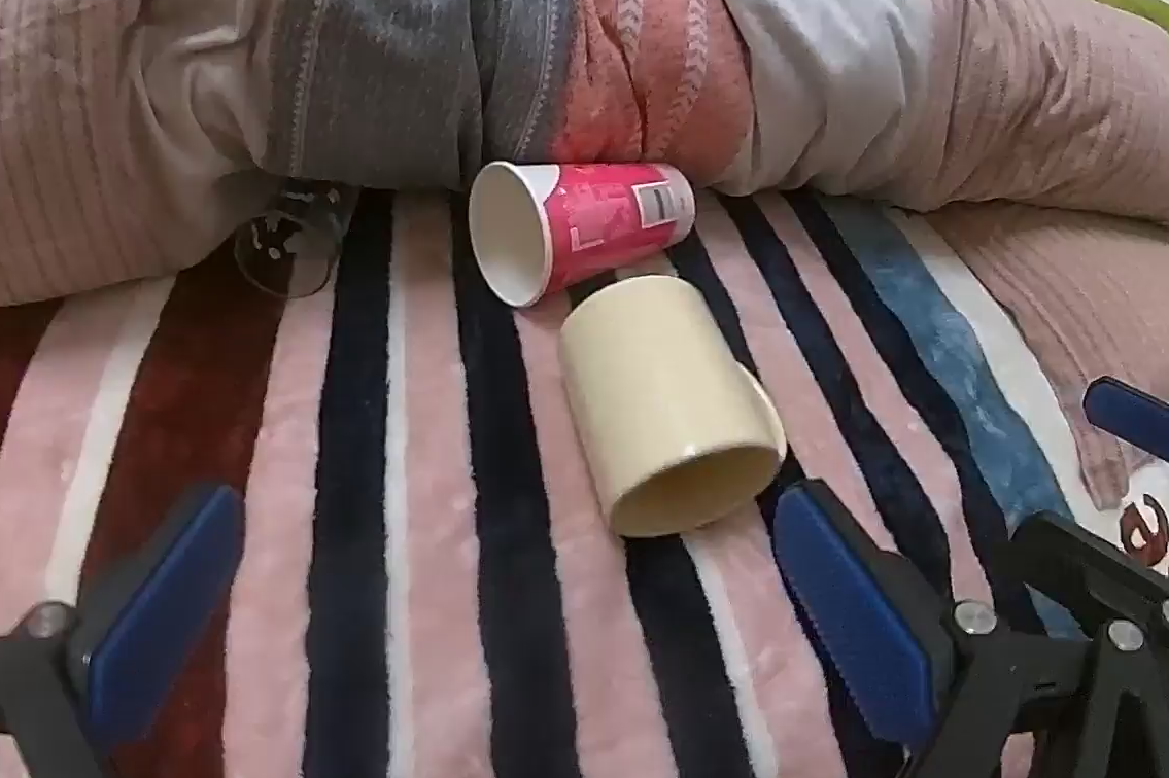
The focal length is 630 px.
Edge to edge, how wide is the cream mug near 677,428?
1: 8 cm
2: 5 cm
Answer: 1: 8 cm
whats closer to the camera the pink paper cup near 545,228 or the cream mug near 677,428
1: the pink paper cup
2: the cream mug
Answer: 2: the cream mug
